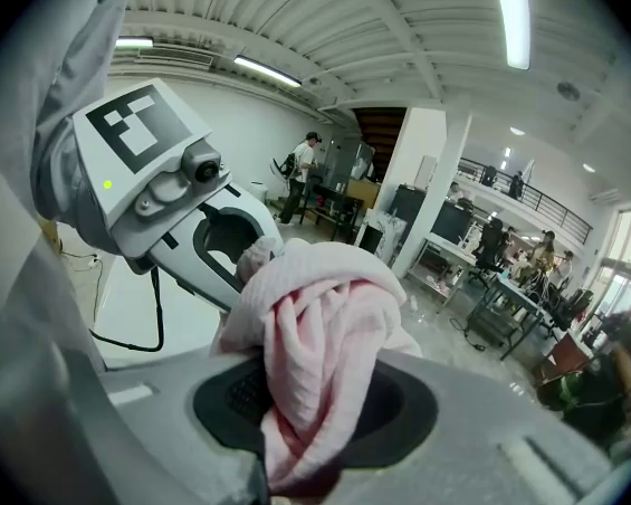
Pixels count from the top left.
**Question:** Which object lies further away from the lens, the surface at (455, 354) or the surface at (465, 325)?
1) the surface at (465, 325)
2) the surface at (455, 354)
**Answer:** 1

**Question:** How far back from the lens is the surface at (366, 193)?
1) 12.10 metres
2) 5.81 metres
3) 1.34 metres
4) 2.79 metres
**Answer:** 4

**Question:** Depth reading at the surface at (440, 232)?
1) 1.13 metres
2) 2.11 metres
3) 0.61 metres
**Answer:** 2

